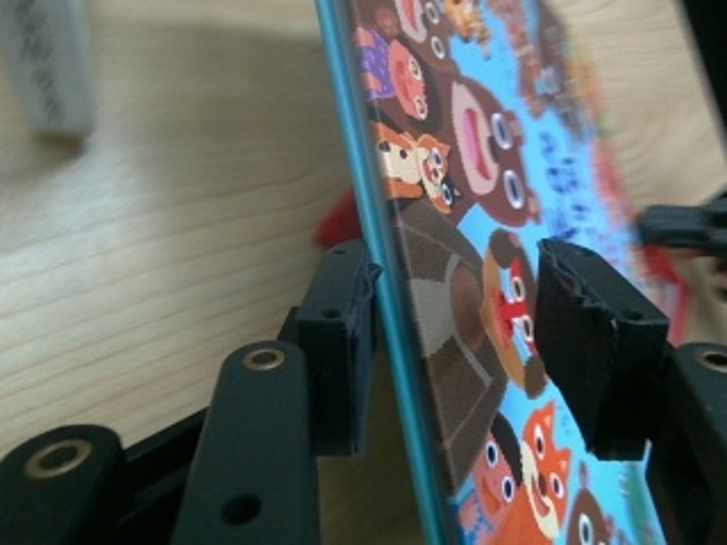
Question: Please compute the straight-line distance between the spot at column 171, row 169 and the spot at column 180, row 82. Answer in millimeters. Format: JSON
Answer: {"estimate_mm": 33}

Question: is the camera less than 100 mm away from the spot at column 110, row 355
Format: JSON
Answer: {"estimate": false}

Question: How far is the spot at column 659, row 82 located from the spot at column 135, row 253? Answer in millimeters. Format: JSON
Answer: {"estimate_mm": 465}

Question: which of the spot at column 659, row 82 and the spot at column 135, row 253 does the camera see from farther away
Format: JSON
Answer: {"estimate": "spot at column 659, row 82"}

Question: Guess how far the spot at column 253, row 203 is from the lens. Answer in millimeters. Format: JSON
Answer: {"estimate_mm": 184}

Question: Could you estimate how far the spot at column 280, row 371 is from the camera? Answer in millimeters. Format: JSON
Answer: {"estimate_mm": 71}

Question: i need the depth for the spot at column 171, row 169
Answer in millimeters. Format: JSON
Answer: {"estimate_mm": 170}

Question: What's the depth to the spot at column 180, row 82? Answer in millimeters. Format: JSON
Answer: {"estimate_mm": 178}

